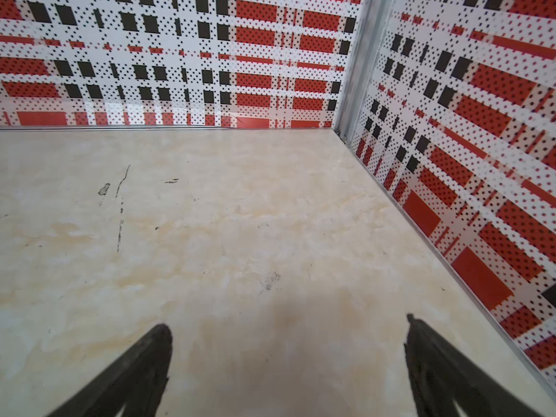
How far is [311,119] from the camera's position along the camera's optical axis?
0.52 metres

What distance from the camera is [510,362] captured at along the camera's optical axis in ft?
0.69

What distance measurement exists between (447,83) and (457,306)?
0.877ft

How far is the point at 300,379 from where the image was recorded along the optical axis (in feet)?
0.61

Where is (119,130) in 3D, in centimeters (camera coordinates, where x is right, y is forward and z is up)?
(-29.3, 45.0, 13.5)

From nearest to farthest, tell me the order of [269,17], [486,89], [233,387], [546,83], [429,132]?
1. [233,387]
2. [546,83]
3. [486,89]
4. [429,132]
5. [269,17]

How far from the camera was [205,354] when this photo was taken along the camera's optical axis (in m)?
0.19

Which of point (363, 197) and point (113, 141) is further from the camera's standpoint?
point (113, 141)

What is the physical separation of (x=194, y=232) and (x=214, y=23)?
12.67 inches

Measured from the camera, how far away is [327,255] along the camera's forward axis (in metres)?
0.28

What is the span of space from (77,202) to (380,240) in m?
0.39

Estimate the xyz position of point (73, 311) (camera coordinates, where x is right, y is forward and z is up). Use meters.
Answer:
(-0.172, 0.206, -0.080)

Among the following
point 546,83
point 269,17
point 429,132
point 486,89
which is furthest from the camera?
point 269,17

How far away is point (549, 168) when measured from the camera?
0.750ft

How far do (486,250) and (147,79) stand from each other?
21.75 inches

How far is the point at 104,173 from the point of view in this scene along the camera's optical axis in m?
0.36

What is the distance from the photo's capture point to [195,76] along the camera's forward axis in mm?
428

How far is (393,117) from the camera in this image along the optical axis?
0.42 m

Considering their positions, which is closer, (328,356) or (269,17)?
(328,356)

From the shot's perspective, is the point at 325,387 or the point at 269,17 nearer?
the point at 325,387

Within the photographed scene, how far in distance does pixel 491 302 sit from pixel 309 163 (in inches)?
12.07

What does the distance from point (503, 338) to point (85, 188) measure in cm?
50.3

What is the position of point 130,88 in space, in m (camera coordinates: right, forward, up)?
(-0.253, 0.416, 0.192)
